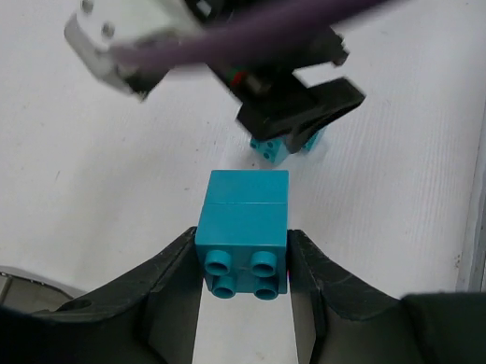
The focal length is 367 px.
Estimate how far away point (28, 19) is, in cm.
45.1
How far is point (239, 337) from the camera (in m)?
0.344
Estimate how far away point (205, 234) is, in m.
0.127
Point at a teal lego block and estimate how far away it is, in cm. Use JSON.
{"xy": [241, 233], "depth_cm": 12.6}
